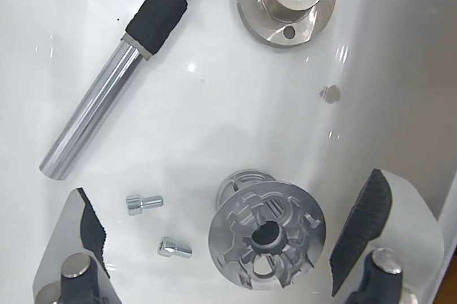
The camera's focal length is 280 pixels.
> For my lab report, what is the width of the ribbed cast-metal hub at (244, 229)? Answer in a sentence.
My estimate is 4.8 cm.
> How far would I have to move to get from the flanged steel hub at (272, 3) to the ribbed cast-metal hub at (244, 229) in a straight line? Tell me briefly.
Around 11.8 cm, point to point.
